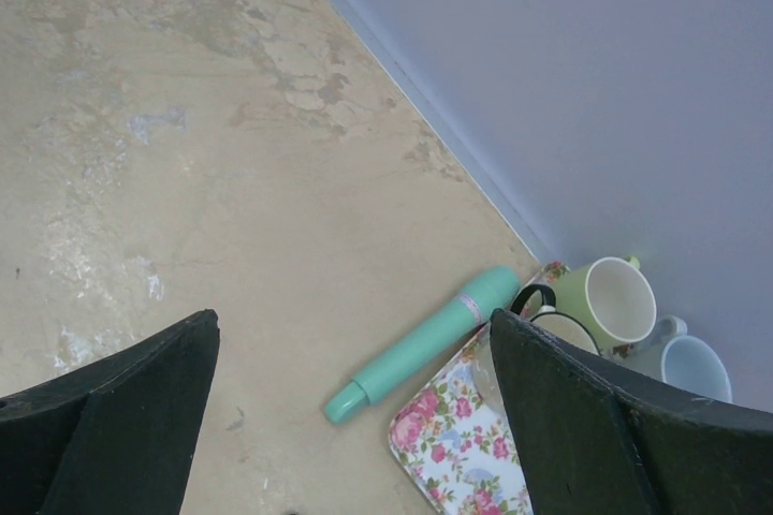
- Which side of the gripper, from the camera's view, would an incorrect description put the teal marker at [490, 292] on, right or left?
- left
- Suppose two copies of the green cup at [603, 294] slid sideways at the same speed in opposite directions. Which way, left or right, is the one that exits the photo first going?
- right
